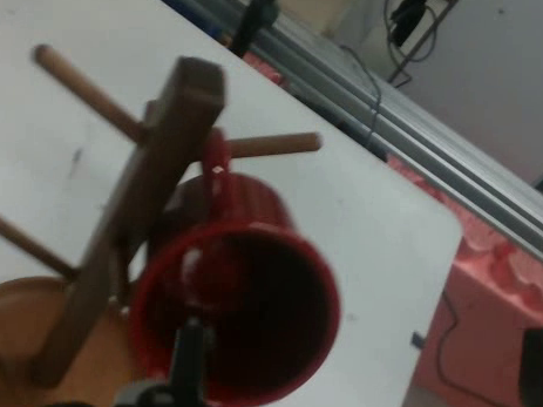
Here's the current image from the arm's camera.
Input: How far away does the point at (x=528, y=123) sit from the point where this was shot?
A) 213.1 cm B) 119.7 cm
Output: B)
Input: How far away does the point at (x=443, y=161) sit from the point where this was shot?
A) 209.7 cm B) 104.4 cm C) 421.3 cm
Output: B)
Input: How far away does the point at (x=89, y=380) sit from the point where this was shot?
A) 52.0 cm B) 24.7 cm
Output: A)
Input: How far away does the point at (x=513, y=198) sit from the point where this was shot?
A) 104.8 cm B) 64.4 cm C) 170.6 cm
Output: A)
Input: How far away does the point at (x=409, y=128) sit from the point where this was shot?
A) 23.6 cm B) 103.5 cm C) 216.7 cm D) 49.4 cm
Output: B)
Input: How far away does the point at (x=523, y=163) sit from the point where this was shot?
A) 214.6 cm B) 643.6 cm C) 123.9 cm D) 371.6 cm
Output: C)
Input: the camera and the point at (x=17, y=215) less than 79 cm apart?
A) No B) Yes
Output: B)
